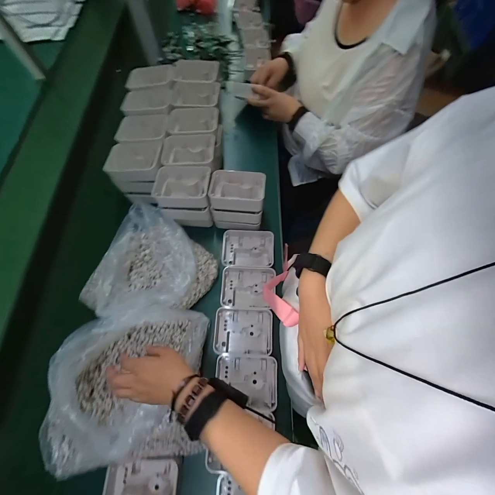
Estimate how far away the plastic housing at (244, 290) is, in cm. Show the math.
Opposite edges: (222, 274), (275, 274)
Actual size ≈ 13.0 cm
Size in pixels = 275 − 222 = 53 px
Focal length ≈ 230 px
Depth = focal length × actual size / size in pixels = 230 × 13.0 / 53 = 56.4 cm
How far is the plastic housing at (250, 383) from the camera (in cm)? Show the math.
Opposite edges: (215, 375), (277, 375)
Actual size ≈ 13.3 cm
Size in pixels = 277 − 215 = 62 px
Depth = focal length × actual size / size in pixels = 230 × 13.3 / 62 = 49.3 cm
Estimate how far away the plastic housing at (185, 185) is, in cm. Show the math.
Opposite edges: (153, 187), (208, 186)
Actual size ≈ 13.7 cm
Size in pixels = √((208 − 153)² + (187 − 186)²) = 55 px
Depth = focal length × actual size / size in pixels = 230 × 13.7 / 55 = 57.3 cm
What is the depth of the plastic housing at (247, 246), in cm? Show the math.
Opposite edges: (222, 249), (274, 249)
Actual size ≈ 13.6 cm
Size in pixels = 274 − 222 = 52 px
Depth = focal length × actual size / size in pixels = 230 × 13.6 / 52 = 60.2 cm
